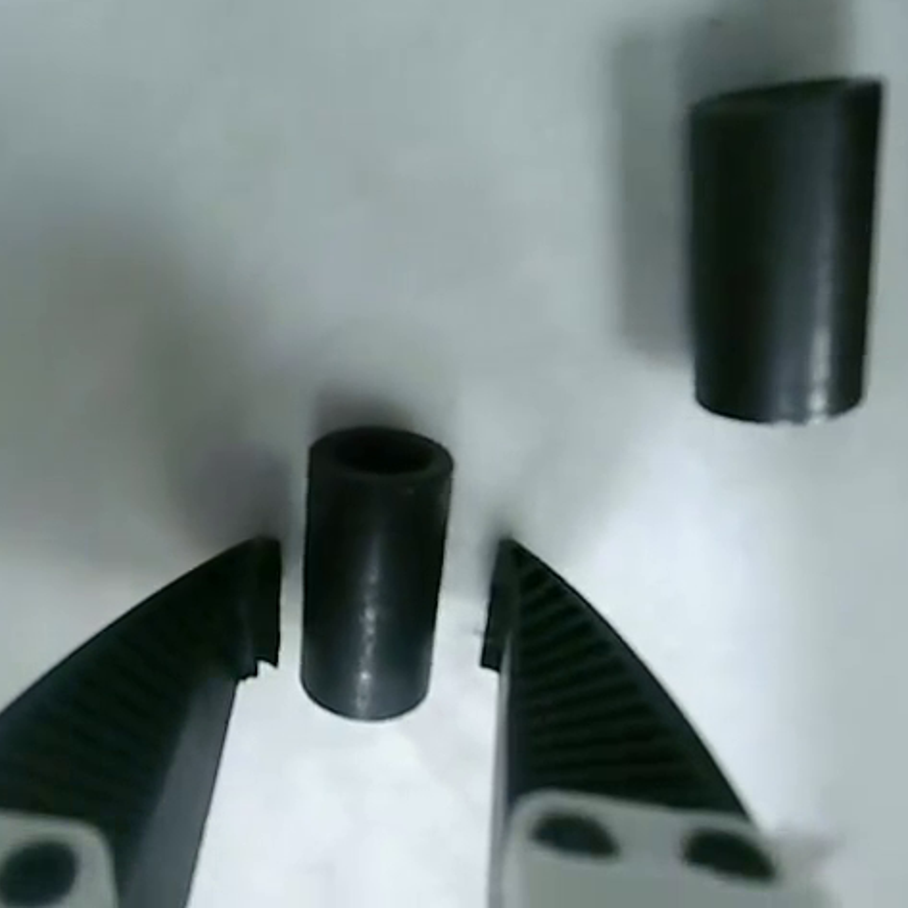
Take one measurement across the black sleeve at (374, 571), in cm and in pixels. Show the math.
Real size ≈ 4.6 cm
Edge pixels: (367, 721), (382, 428)
Size in pixels = √((382 − 367)² + (721 − 428)²) = 293 px
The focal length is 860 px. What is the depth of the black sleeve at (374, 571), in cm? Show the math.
Depth = focal length × real size ÷ size in pixels = 860 × 4.6 ÷ 293 = 13.5 cm
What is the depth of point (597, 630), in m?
0.11
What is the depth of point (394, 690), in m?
0.13
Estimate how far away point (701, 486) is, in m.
0.14
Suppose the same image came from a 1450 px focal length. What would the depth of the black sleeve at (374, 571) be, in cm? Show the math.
Depth = focal length × real size ÷ size in pixels = 1450 × 4.6 ÷ 293 = 22.8 cm
